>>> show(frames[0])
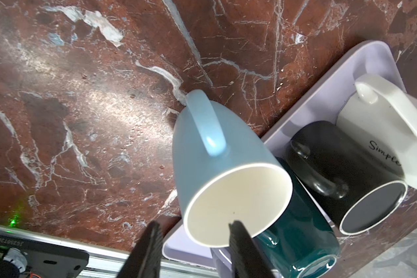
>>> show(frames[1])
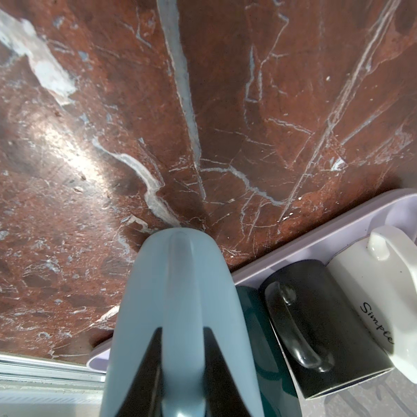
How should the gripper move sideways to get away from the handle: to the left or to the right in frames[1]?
left
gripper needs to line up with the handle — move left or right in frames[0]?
right
